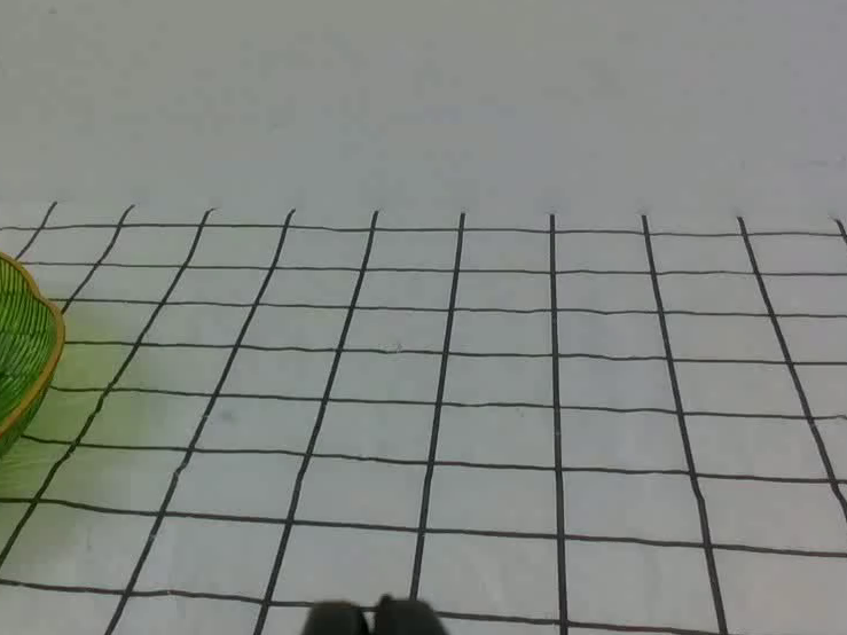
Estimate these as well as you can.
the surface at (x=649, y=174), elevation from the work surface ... 0.9 inches
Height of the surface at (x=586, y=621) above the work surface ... 0.0 inches
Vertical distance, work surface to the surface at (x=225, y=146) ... 1.6 inches
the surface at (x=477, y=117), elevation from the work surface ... 2.2 inches
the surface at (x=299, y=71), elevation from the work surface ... 3.2 inches
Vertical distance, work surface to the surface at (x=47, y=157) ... 1.2 inches
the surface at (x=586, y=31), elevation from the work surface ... 3.9 inches
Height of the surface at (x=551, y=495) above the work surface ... 0.0 inches
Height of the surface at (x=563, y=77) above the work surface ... 3.0 inches
